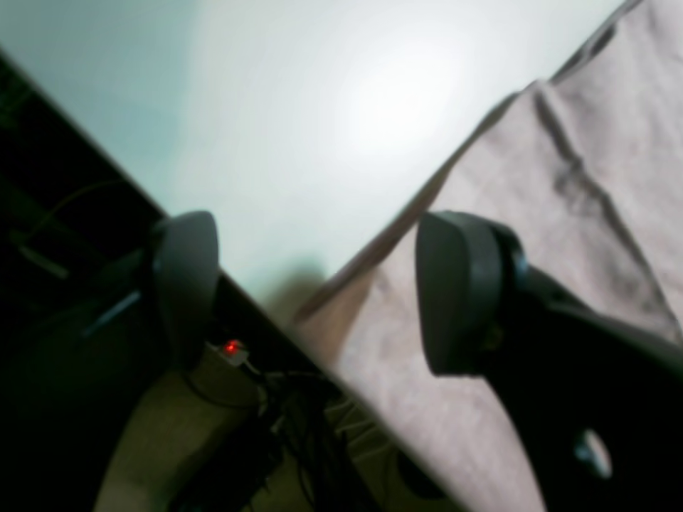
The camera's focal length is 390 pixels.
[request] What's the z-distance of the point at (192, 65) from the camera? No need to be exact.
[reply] I'd say 14 cm.
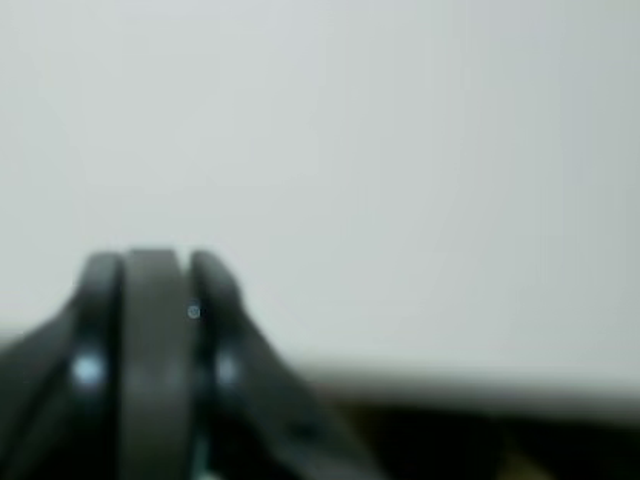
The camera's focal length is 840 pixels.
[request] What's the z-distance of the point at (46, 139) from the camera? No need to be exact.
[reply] I'd say 16 cm.
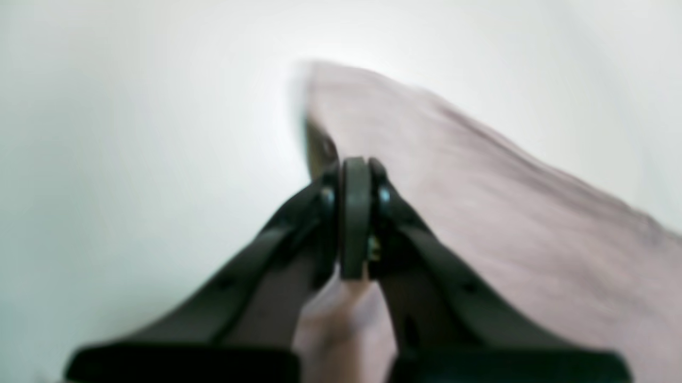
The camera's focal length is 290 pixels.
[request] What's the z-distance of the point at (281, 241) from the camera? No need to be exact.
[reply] I'd say 8 cm.
